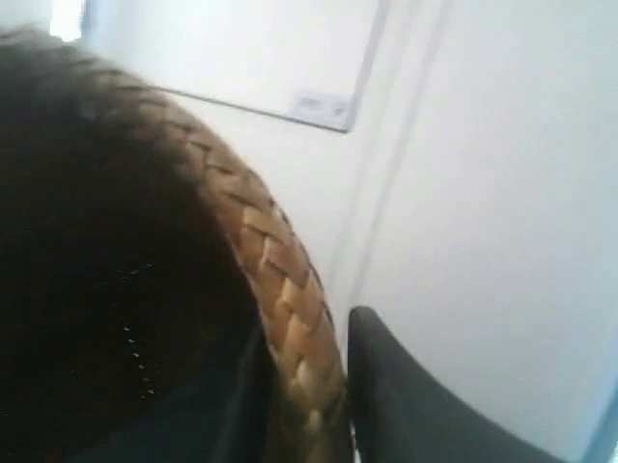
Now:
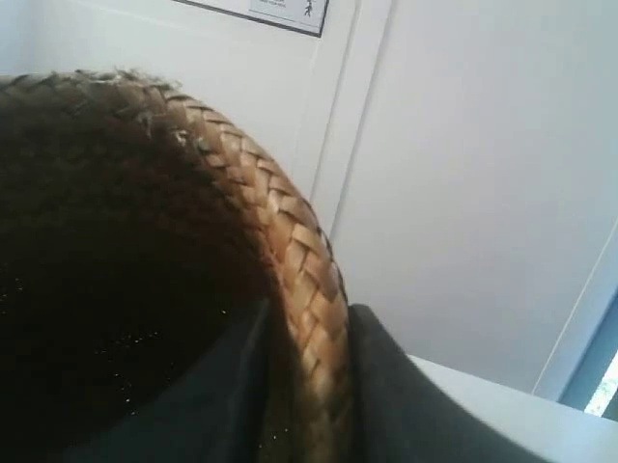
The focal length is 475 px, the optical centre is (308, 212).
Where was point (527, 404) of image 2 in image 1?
out of view
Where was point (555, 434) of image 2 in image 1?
out of view
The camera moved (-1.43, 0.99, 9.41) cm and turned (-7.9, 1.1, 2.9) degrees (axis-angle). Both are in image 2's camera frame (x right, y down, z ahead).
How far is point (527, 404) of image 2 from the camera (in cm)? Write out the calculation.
Same point in image 1: out of view, so can't triangulate
Depth by eye ≈ 59.2 cm
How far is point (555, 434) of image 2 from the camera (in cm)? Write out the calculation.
Same point in image 1: out of view, so can't triangulate
Depth by eye ≈ 55.1 cm
